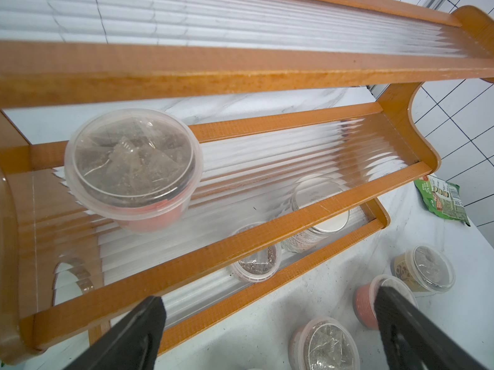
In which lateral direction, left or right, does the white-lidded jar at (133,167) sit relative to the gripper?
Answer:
Left.
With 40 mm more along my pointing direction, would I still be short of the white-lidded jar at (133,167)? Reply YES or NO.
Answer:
YES.
